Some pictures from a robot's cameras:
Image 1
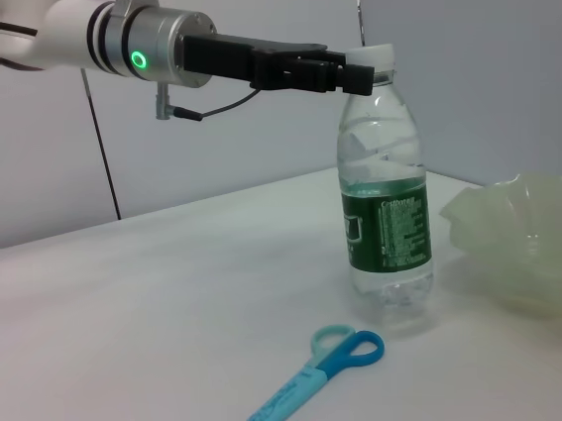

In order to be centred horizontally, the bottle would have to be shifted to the left.
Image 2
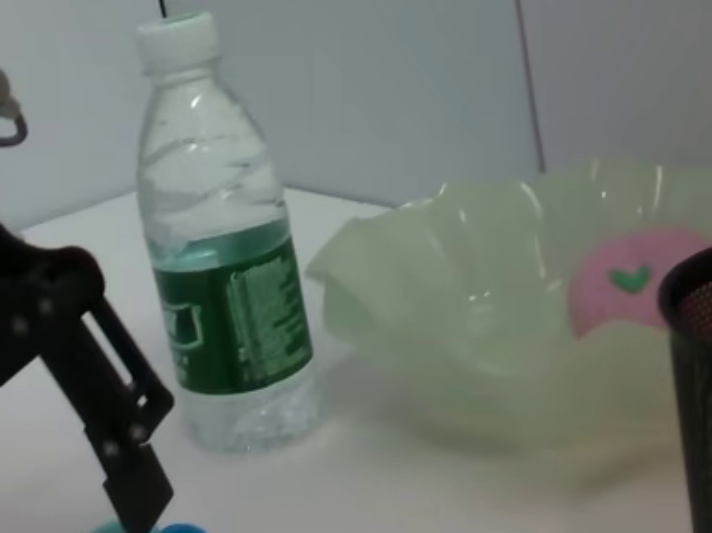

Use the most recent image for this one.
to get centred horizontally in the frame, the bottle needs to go right.
